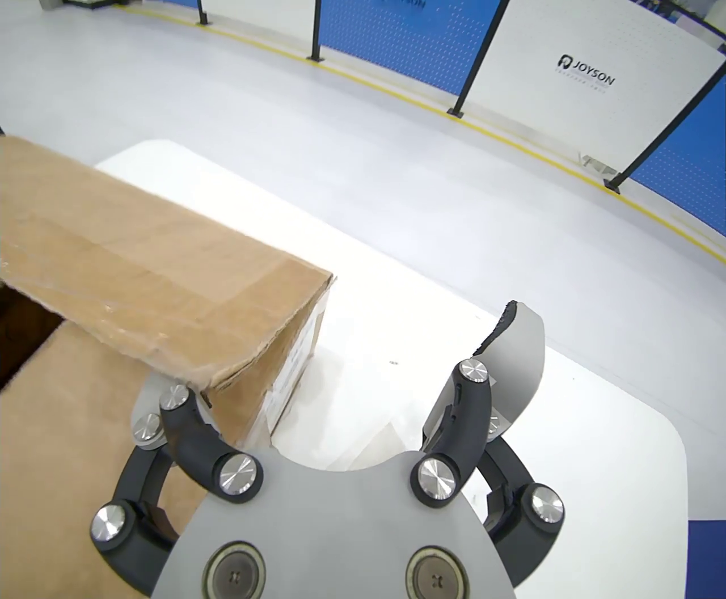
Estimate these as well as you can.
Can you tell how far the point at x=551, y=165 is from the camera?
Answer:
roughly 210.0 centimetres
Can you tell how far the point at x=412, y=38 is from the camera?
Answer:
roughly 204.5 centimetres
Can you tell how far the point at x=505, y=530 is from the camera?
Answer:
roughly 6.0 centimetres
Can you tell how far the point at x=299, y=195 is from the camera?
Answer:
roughly 143.3 centimetres
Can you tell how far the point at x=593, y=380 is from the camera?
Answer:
roughly 35.6 centimetres
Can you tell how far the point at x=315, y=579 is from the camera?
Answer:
roughly 4.4 centimetres
